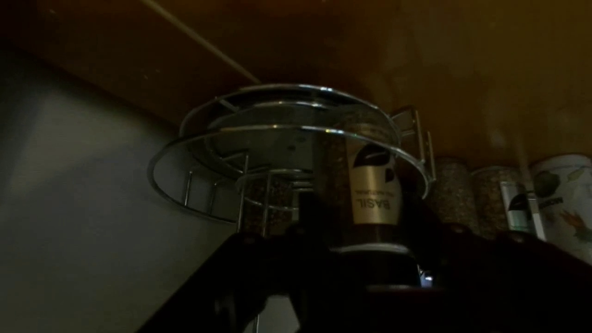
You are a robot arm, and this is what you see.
**Question:** Estimate depth: the spot at pixel <46, 115>. In millimeters, please. Return JSON.
**Answer:** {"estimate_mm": 205}

**Question:** what depth is the spot at pixel <295, 162> at
In millimeters, please. Return JSON.
**Answer:** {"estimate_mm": 252}

**Question:** how far away is the spice container located at <374, 185> from the camera in this shot
In millimeters, please. Return JSON.
**Answer:** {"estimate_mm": 147}

